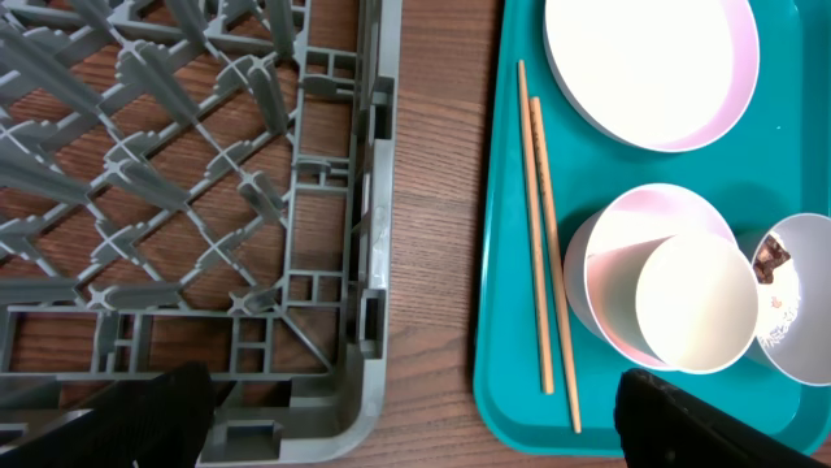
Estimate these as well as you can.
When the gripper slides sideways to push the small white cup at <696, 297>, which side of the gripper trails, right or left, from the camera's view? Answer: Left
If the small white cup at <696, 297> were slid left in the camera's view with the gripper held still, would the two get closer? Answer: Yes
